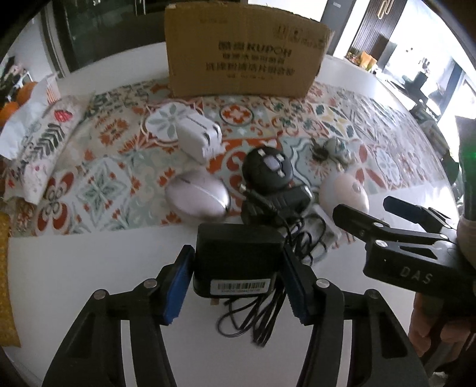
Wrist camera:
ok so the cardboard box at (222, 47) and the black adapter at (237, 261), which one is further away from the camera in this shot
cardboard box
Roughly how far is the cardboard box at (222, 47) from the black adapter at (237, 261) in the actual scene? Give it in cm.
25.1
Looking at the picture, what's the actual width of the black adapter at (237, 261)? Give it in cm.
5.0
